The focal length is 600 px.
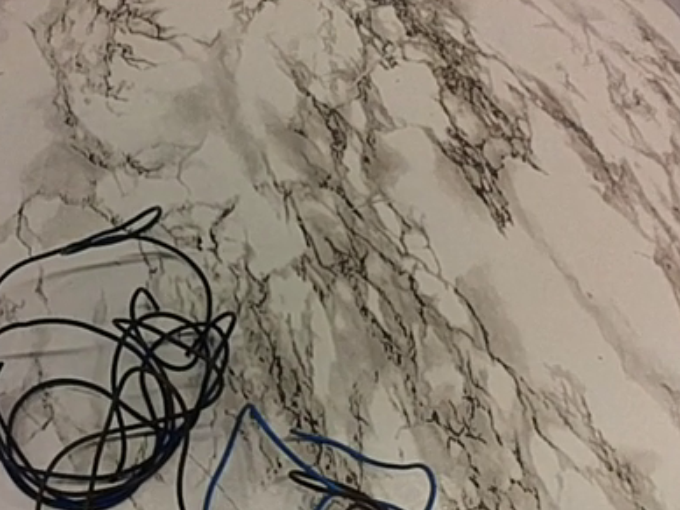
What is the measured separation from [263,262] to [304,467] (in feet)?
0.297

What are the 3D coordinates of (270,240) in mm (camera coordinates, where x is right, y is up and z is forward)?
(-31, 6, 267)

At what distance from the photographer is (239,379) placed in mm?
231

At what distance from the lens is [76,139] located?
277mm

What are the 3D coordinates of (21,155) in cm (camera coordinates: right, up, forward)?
(-15.5, 5.2, 26.6)

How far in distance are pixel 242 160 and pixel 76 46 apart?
130 millimetres

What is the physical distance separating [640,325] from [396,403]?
145 mm

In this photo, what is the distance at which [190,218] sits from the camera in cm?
26.5

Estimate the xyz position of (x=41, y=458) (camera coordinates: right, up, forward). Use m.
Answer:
(-0.110, -0.075, 0.196)

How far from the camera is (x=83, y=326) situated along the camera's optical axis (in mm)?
227

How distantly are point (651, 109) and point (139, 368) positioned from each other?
38.1cm

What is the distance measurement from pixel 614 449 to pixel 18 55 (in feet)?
1.230

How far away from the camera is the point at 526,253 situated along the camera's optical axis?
295 millimetres

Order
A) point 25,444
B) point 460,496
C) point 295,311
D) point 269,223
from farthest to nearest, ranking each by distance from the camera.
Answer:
point 269,223, point 295,311, point 460,496, point 25,444

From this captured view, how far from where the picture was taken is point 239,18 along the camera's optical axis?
1.146 feet

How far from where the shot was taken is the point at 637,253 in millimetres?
314

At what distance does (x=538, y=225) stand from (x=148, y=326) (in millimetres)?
201

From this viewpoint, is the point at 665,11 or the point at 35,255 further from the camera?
the point at 665,11

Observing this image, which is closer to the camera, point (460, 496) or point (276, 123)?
point (460, 496)

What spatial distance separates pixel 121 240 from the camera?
252mm

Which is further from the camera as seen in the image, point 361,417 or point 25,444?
point 361,417

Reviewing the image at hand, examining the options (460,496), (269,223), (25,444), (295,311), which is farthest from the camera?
(269,223)

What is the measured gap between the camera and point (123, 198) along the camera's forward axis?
263 millimetres
